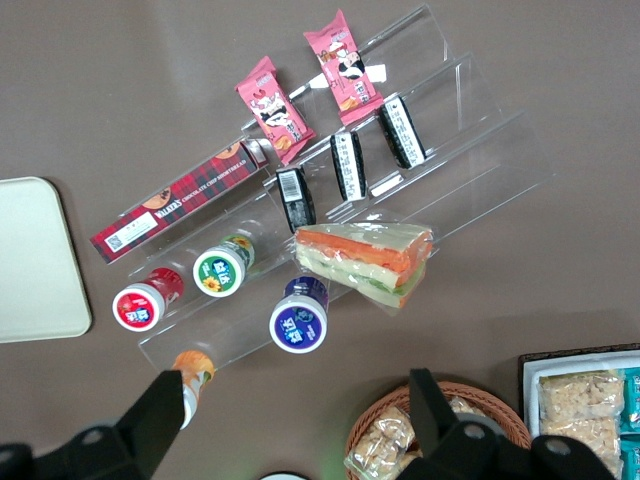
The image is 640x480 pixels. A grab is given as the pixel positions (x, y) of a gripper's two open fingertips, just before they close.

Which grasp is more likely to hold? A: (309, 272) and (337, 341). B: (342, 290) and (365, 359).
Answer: A

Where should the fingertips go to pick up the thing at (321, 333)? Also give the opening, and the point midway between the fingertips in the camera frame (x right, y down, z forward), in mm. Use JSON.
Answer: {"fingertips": [[266, 304], [337, 324]], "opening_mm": 75, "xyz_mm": [-23, 76, 397]}

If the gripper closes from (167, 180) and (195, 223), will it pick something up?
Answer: Yes

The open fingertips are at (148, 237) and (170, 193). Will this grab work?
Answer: No

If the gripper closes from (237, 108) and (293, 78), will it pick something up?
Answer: Yes

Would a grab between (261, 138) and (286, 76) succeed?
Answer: No

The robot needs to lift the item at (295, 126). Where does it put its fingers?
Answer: [[244, 112], [293, 85]]

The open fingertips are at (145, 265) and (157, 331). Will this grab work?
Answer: Yes

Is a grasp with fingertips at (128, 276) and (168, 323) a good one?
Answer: Yes

